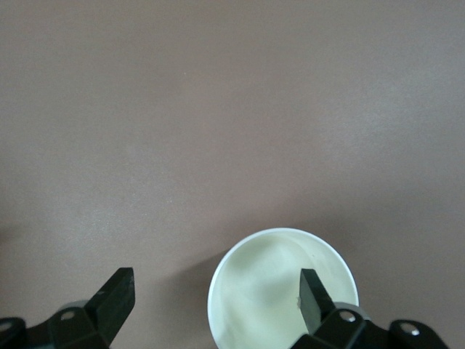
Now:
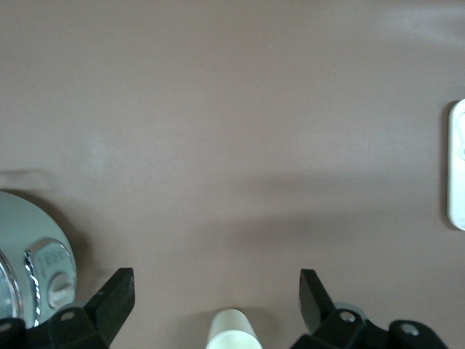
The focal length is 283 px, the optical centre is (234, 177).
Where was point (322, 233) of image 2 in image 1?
[371, 63]
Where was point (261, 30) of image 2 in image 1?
out of view
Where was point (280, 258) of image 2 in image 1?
[313, 123]
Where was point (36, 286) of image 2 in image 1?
out of view
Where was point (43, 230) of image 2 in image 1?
out of view
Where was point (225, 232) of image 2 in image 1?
[202, 104]
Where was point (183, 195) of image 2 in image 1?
[112, 65]
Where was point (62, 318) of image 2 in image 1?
on the gripper
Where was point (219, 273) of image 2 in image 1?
[212, 180]
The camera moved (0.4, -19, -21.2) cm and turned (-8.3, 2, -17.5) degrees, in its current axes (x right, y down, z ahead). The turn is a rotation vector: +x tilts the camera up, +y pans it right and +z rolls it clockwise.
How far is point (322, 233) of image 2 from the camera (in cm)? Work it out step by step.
Match in image 1: (371, 63)
Lens distortion: small
Without the rotation = (371, 63) rotated by (8.3, -2, 17.5) degrees = (402, 64)
Shift in y = 64 − 233 = -169 px
Pixels from centre = 64 − 177 = -113 px
Depth = (focal length × move down − pixels from centre × move ahead) / shift = (283 × (-19) − (-113) × (-21.2)) / (-169) = (-5377 − 2395.6) / (-169) = -7772.6 / (-169) = 46.0 cm
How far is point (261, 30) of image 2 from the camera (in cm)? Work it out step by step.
Match in image 1: out of view, so can't triangulate
Depth by eye ≈ 44.3 cm
